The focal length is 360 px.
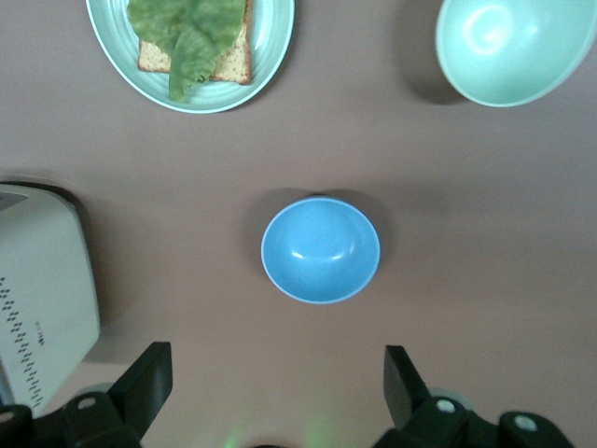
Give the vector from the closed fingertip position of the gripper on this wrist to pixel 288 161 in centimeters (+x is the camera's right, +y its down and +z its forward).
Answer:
(-0.5, -14.1, 26.3)

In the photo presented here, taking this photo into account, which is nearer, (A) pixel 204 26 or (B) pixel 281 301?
(A) pixel 204 26

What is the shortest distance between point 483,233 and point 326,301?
21.6 cm

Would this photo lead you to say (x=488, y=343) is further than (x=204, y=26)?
Yes

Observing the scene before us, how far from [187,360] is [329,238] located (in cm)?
30.6

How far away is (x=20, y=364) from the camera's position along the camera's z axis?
368 millimetres

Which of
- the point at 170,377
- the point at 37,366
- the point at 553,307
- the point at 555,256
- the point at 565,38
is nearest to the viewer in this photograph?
the point at 170,377

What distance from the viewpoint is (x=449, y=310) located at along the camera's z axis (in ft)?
1.645

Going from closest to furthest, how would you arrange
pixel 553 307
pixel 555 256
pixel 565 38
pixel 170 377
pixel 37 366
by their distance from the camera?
pixel 170 377
pixel 565 38
pixel 37 366
pixel 555 256
pixel 553 307

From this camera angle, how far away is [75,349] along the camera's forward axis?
1.500 feet

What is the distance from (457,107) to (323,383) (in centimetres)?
43.5

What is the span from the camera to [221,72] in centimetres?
36.4

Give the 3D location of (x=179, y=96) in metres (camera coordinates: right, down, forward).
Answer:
(-0.127, -0.137, 0.374)

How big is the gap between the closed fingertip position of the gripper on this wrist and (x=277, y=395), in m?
0.466

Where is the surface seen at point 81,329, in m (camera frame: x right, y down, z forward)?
(-0.286, 0.131, 0.466)

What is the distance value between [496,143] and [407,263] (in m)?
0.179

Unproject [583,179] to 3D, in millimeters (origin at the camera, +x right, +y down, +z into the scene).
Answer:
(331, -57, 420)

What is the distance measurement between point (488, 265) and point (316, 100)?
1.001 ft

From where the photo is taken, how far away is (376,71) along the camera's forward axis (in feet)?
1.255

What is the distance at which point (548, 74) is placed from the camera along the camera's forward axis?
33.9 cm

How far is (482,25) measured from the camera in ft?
1.157

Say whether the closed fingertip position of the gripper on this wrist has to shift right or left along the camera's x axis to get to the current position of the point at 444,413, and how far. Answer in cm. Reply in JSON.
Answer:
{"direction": "right", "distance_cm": 5.1}

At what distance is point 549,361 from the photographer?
53.0cm

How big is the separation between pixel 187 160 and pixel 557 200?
1.467 feet

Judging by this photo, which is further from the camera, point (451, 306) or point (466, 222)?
point (451, 306)

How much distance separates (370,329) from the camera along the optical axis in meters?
0.521

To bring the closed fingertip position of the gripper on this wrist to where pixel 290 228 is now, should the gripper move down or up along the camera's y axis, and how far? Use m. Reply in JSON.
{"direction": "up", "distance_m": 0.062}
